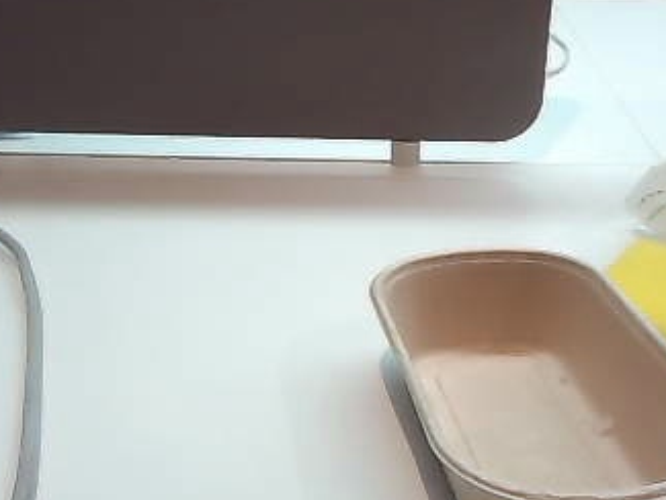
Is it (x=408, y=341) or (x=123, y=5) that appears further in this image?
(x=123, y=5)

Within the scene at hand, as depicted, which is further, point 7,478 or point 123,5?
point 123,5

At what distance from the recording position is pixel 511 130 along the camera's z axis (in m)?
0.676

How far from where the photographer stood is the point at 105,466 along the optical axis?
38.7 centimetres

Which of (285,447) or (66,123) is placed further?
(66,123)

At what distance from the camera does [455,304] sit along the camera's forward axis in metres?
0.454

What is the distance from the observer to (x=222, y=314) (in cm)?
49.9

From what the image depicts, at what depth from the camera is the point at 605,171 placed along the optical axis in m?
0.688

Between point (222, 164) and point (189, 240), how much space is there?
0.138m

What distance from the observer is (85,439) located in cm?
40.4

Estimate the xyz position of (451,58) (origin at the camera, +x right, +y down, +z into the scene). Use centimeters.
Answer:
(8.4, -13.5, 65.4)

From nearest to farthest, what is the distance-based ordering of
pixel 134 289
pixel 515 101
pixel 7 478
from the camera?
pixel 7 478 → pixel 134 289 → pixel 515 101

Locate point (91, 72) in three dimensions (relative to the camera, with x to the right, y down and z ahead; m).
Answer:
(-0.175, -0.128, 0.684)

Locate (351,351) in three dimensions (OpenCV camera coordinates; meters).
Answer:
(0.009, 0.051, 0.464)

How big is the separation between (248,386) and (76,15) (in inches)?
13.84

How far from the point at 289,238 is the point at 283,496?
244mm

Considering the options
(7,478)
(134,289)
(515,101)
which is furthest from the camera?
(515,101)

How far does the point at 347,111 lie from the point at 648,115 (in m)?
0.298

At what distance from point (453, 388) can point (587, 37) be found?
773 mm

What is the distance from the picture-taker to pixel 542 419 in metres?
0.405

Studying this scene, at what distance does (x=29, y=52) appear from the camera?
0.681 meters

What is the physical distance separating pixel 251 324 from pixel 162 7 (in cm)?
27.7

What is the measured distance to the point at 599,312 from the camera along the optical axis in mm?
414
